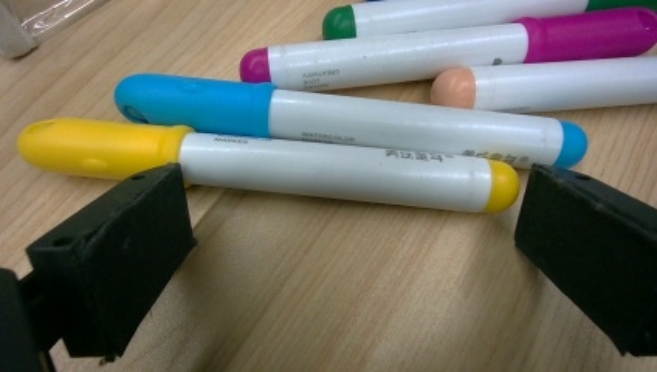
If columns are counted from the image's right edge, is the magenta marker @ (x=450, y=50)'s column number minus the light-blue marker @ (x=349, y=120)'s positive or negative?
negative

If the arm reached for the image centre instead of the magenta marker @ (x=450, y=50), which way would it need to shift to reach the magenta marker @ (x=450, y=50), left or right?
right

